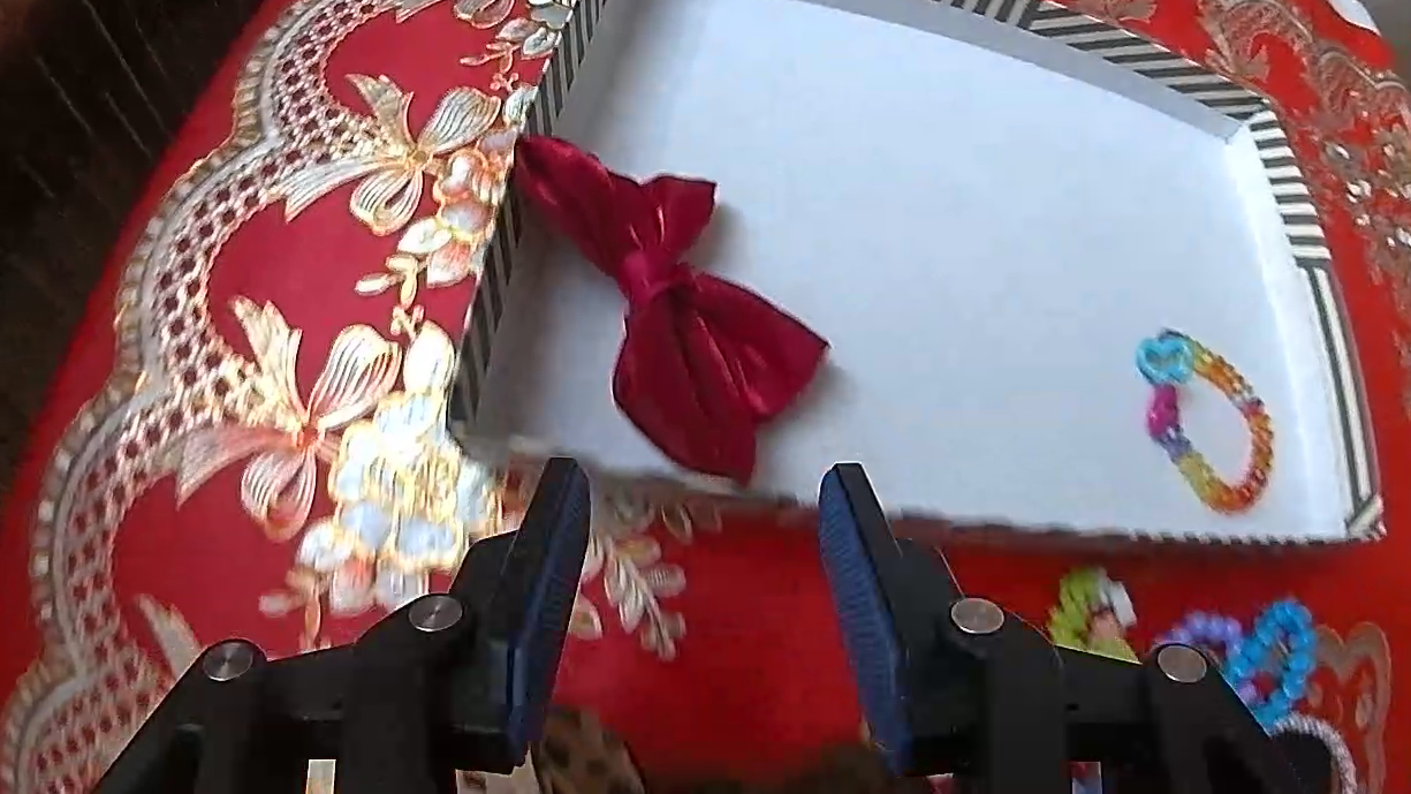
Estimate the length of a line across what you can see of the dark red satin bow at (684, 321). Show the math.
Actual span ≈ 9.6 cm
Endpoints: (555, 138), (757, 424)
Span in pixels = √((757 − 555)² + (424 − 138)²) = 350 px
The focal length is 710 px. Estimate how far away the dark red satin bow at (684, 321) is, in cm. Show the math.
Distance = focal length × actual span ÷ span in pixels = 710 × 9.6 ÷ 350 = 19.5 cm
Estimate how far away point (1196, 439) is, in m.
0.215
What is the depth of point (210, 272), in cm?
20.5
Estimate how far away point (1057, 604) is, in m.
0.184
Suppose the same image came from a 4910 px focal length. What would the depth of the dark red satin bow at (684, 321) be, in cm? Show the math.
Distance = focal length × actual span ÷ span in pixels = 4910 × 9.6 ÷ 350 = 134.7 cm
